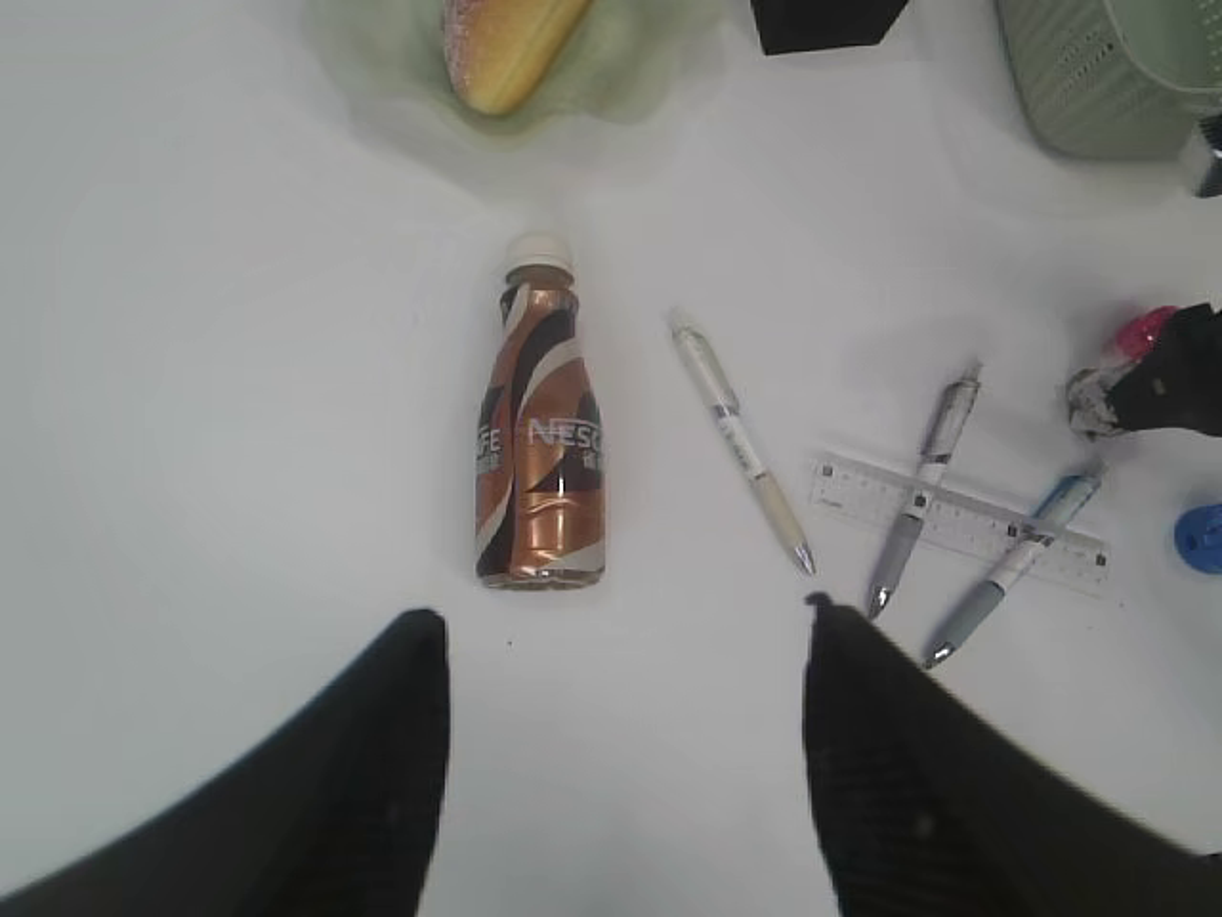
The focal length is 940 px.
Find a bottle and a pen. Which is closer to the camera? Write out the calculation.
Bottle: at (541, 511), depth ≈ 39.4 cm
Pen: at (694, 348), depth ≈ 47.3 cm
Compare the depths: 39.4 < 47.3
Closer to the camera: bottle
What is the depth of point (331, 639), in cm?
42.5
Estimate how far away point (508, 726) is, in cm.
43.0
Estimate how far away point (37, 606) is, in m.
0.408
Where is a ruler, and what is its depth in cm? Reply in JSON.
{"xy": [860, 491], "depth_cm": 47.9}
